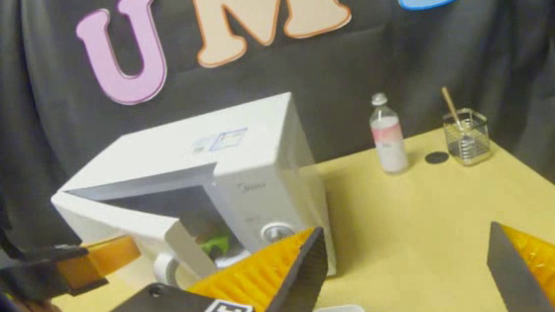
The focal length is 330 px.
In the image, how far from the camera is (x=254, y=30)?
0.67 m

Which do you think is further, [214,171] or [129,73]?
[129,73]

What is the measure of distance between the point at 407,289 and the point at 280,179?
247 mm

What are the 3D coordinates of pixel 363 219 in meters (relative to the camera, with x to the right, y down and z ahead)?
(0.151, 0.136, 0.572)

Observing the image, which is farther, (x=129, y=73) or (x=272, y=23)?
(x=129, y=73)

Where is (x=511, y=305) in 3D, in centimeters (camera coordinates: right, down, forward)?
(7.9, 7.3, 8.7)

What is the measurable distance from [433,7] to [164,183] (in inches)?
27.16

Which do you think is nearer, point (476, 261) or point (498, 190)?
point (476, 261)

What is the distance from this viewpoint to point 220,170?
0.37m

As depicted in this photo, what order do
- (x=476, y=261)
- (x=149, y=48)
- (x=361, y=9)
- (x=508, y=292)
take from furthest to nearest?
(x=149, y=48)
(x=361, y=9)
(x=476, y=261)
(x=508, y=292)

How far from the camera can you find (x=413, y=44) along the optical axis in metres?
0.65

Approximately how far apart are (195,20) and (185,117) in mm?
268

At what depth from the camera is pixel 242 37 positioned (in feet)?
2.24

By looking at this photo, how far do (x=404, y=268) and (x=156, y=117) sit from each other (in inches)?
27.34

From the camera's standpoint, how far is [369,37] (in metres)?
0.65

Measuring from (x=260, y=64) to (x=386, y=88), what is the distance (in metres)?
0.31

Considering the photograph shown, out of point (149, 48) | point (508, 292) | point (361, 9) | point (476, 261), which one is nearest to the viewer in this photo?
point (508, 292)

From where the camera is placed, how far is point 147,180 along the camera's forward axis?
42.4 centimetres

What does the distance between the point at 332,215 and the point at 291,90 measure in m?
0.34

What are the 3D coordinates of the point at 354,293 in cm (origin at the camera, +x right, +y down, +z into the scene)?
(9.0, 23.2, 42.3)

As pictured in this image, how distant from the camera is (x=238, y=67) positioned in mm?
723

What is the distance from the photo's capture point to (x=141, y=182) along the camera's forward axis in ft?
1.40

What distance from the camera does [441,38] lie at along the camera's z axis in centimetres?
63.4
